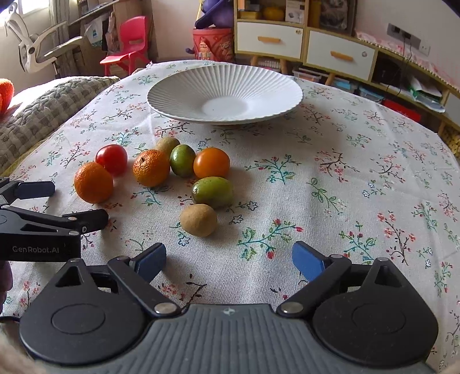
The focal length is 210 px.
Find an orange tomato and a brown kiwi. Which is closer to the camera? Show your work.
Orange tomato: at (211, 162), depth ≈ 18.8 cm
Brown kiwi: at (198, 219), depth ≈ 15.1 cm
Compare the depths: 15.1 < 18.8
Closer to the camera: brown kiwi
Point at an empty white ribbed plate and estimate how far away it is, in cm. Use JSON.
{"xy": [224, 83], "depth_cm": 31.8}
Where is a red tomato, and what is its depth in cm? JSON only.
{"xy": [111, 159], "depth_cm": 19.5}
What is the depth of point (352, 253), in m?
0.151
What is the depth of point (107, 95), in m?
0.352
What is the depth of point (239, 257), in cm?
15.0
